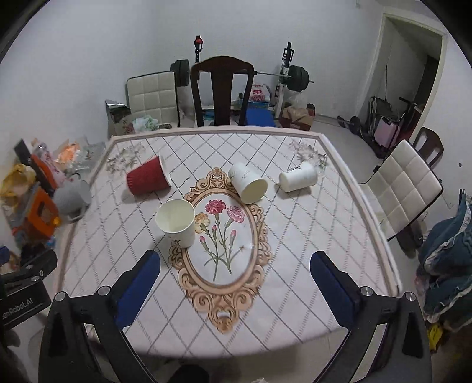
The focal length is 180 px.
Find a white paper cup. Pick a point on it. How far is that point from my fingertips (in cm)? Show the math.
Where the fingertips would meet: pixel (236, 250), depth ≈ 12.9 cm
White paper cup: pixel (303, 176), depth ≈ 44.2 cm
Ahead = object depth - fingertip depth = 44.2 - 12.9 = 31.3 cm
Right of the fingertips ≈ 17.7 cm
Down from the fingertips ≈ -9.7 cm
Total distance = sqrt(ahead^2 + right^2 + down^2) = sqrt(31.3^2 + 17.7^2 + (-9.7)^2) = 37.2 cm
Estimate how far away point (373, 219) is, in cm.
43.4
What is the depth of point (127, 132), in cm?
95.9
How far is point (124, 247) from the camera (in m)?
0.348
